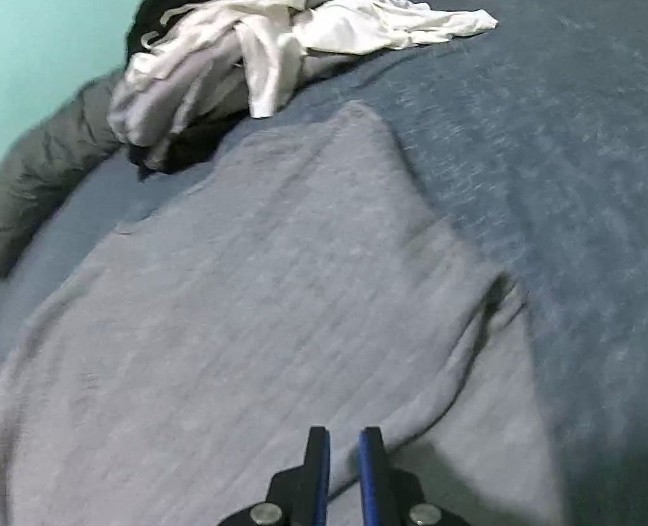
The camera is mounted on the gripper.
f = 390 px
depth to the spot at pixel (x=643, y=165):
6.3in
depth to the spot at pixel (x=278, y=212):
10.2in
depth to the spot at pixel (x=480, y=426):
5.0in
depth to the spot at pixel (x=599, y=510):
3.4in
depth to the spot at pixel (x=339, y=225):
8.5in
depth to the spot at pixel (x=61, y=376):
11.6in
